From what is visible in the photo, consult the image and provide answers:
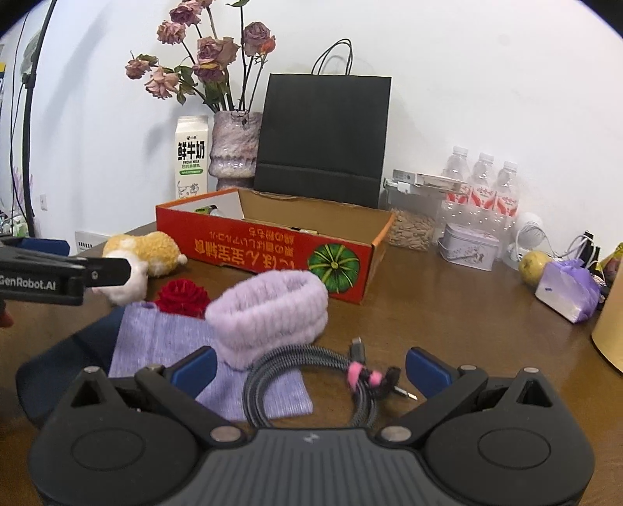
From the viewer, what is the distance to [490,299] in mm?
372

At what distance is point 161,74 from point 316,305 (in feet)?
1.803

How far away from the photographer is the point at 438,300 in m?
0.352

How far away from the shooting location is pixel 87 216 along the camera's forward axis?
90.0 cm

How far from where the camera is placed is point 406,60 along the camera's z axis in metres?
0.475

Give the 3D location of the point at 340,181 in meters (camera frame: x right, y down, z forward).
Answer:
(0.051, -0.186, 0.518)

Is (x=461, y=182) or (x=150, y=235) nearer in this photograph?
(x=150, y=235)

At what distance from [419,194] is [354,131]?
164mm

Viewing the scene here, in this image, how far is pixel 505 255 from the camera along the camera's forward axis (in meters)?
0.548

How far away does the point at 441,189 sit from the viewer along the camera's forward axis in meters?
0.453

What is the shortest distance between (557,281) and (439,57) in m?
0.518

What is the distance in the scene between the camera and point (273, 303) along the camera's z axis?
20.2 centimetres

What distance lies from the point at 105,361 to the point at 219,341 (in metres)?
0.100

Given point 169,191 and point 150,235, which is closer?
point 150,235

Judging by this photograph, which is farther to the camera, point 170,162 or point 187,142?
point 170,162

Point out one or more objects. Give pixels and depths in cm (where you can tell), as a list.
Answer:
- yellow-green fruit (535, 266): 40.8 cm
- fluffy lilac headband (269, 311): 19.6 cm
- small lilac tin (467, 246): 47.5 cm
- coiled grey braided cable (308, 374)
- flat lavender knitted cloth (171, 339)

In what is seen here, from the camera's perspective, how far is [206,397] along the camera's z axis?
0.174 meters

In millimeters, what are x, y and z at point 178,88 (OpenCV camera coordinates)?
(-281, -402, 457)
